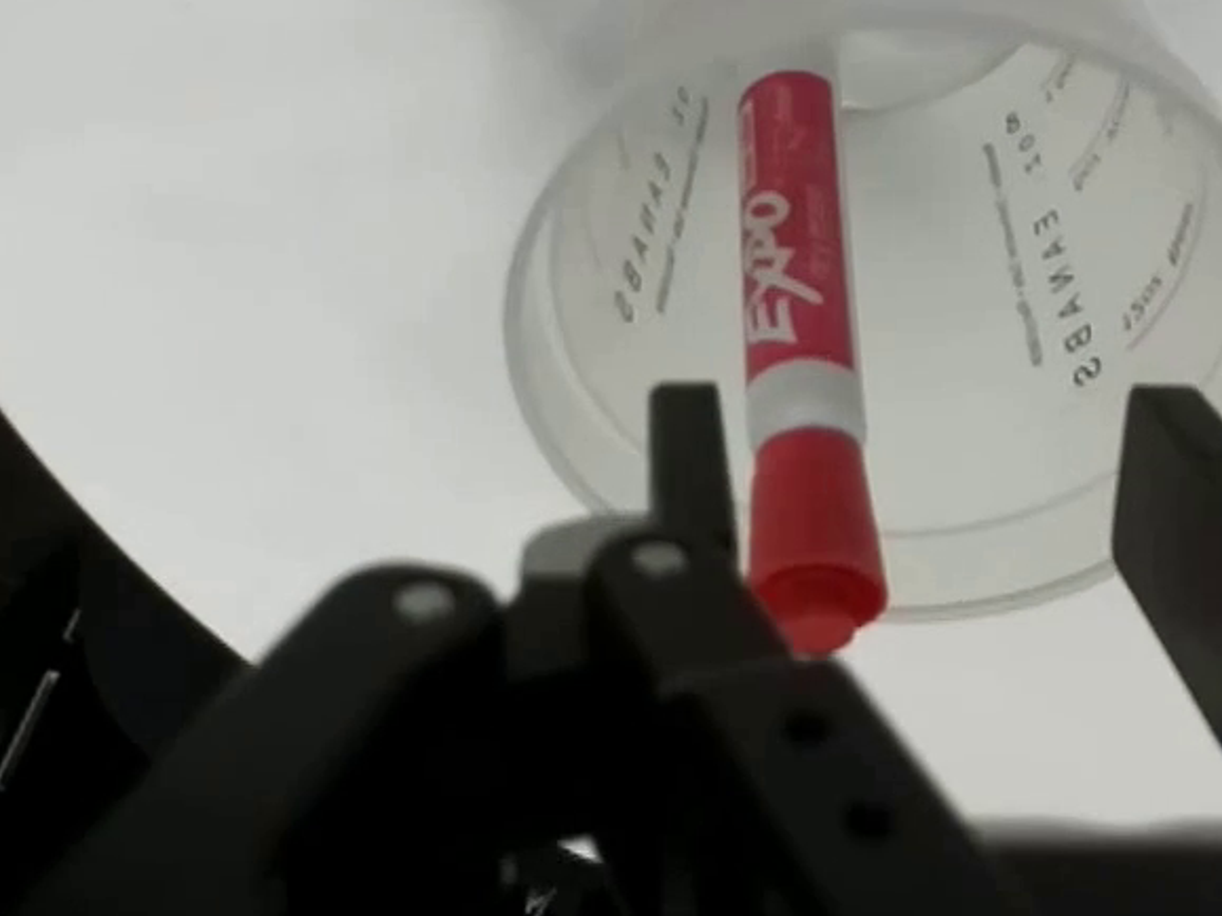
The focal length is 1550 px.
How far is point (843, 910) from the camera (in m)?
0.08
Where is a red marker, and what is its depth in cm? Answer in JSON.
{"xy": [817, 573], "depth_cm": 18.3}
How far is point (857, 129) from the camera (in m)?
0.28
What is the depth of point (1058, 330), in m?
0.23
